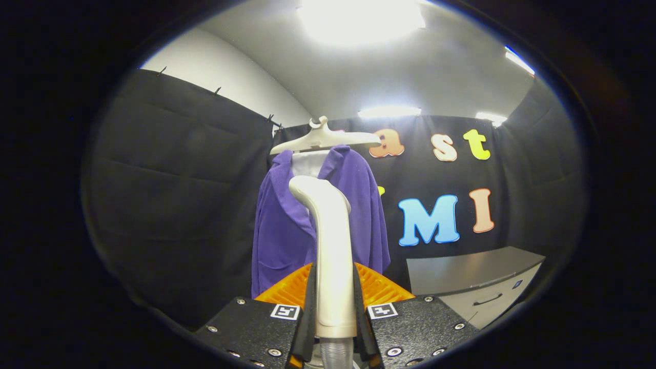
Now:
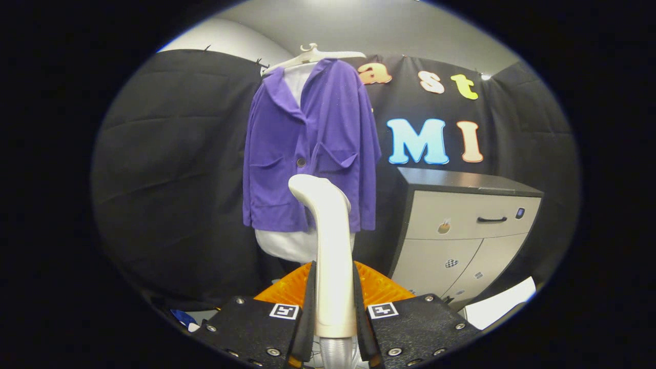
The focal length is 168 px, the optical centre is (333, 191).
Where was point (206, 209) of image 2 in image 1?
[212, 273]
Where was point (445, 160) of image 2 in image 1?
[455, 237]
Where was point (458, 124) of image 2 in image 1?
[470, 194]
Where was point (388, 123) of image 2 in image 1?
[400, 204]
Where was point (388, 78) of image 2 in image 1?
[401, 149]
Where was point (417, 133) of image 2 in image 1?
[429, 213]
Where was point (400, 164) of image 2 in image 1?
[410, 248]
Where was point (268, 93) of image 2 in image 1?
[274, 193]
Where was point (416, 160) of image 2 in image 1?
[426, 241]
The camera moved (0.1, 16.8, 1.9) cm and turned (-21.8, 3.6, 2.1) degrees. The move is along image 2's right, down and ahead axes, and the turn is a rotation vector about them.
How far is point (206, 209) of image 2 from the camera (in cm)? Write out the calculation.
Same point in image 1: (212, 273)
Lens distortion: too large to triangulate
Estimated depth: about 73.9 cm
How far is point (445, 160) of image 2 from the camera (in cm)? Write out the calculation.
Same point in image 1: (455, 237)
Lens distortion: too large to triangulate
Estimated depth: about 78.7 cm
